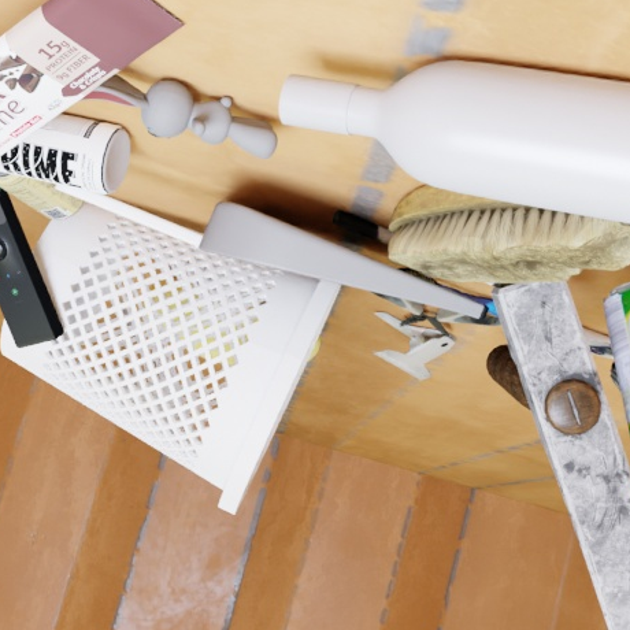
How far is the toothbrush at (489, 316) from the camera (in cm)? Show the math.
Opposite edges: (402, 271), (610, 342)
Actual size parallel to the image plane ≈ 15.5 cm
Size in the image = √((610 − 402)² + (342 − 271)²) = 220 px
Focal length ≈ 1260 px
Depth = focal length × actual size / size in the image = 1260 × 15.5 / 220 = 88.8 cm
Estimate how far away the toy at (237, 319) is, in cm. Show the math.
Opposite edges: (139, 322), (328, 313)
Actual size parallel to the image plane ≈ 17.2 cm
Size in the image = √((328 − 139)² + (322 − 313)²) = 189 px
Depth = focal length × actual size / size in the image = 1260 × 17.2 / 189 = 114.7 cm
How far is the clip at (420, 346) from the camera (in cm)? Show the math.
Opposite edges: (376, 352), (448, 352)
Actual size parallel to the image plane ≈ 6.2 cm
Size in the image = 448 − 376 = 72 px
Depth = focal length × actual size / size in the image = 1260 × 6.2 / 72 = 108.5 cm
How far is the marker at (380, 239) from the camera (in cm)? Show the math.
Opposite edges: (332, 220), (444, 276)
Actual size parallel to the image plane ≈ 7.9 cm
Size in the image = √((444 − 332)² + (276 − 220)²) = 125 px
Depth = focal length × actual size / size in the image = 1260 × 7.9 / 125 = 79.6 cm
